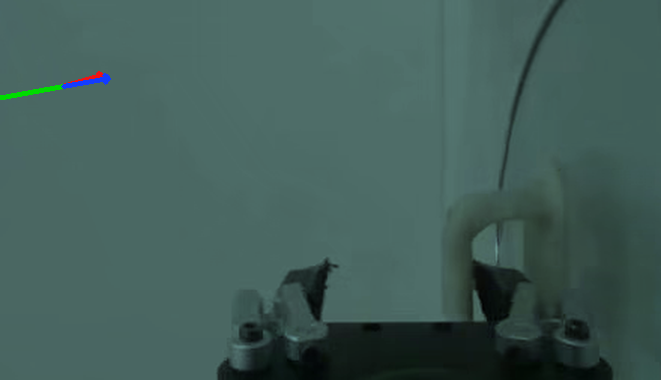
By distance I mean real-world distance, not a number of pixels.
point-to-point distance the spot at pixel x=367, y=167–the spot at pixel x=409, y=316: 181 mm.
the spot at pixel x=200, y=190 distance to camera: 563 mm.
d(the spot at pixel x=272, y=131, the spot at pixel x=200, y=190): 103 mm.
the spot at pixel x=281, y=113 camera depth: 554 mm.
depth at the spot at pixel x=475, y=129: 412 mm.
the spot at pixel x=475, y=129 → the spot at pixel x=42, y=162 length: 460 mm.
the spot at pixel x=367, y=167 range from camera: 562 mm.
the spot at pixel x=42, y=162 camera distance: 560 mm.
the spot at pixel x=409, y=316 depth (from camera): 582 mm.
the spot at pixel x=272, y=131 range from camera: 556 mm.
